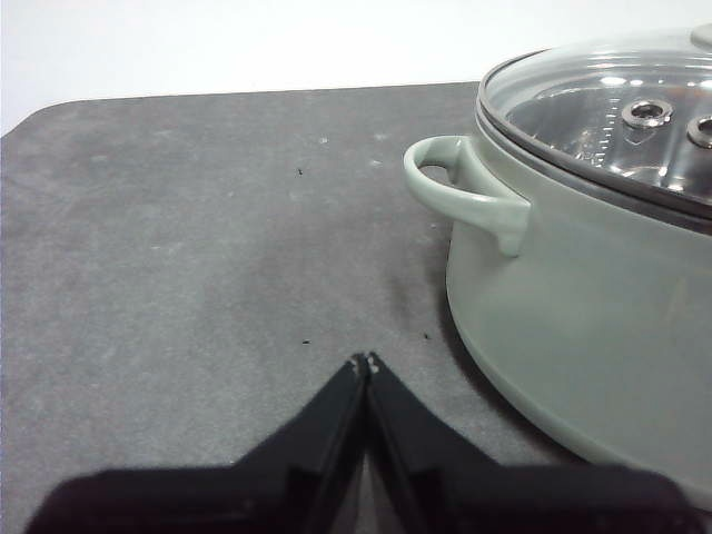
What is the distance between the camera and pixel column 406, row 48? 71.1 centimeters
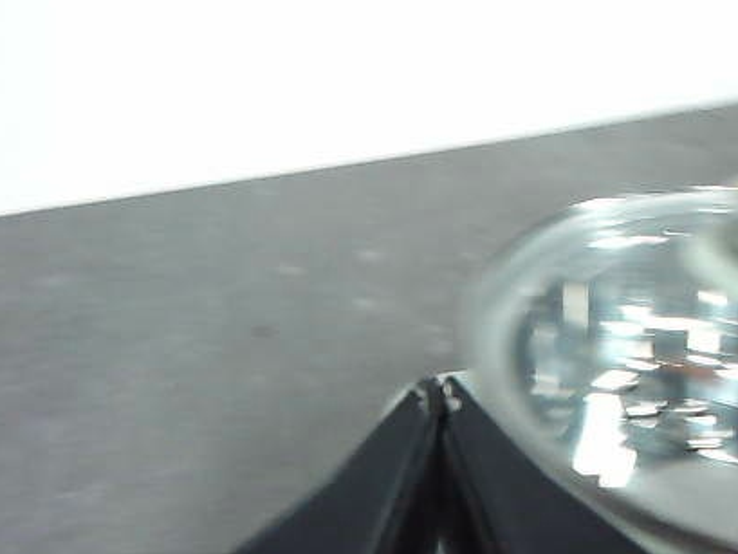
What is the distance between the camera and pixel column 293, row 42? 75.6 centimeters
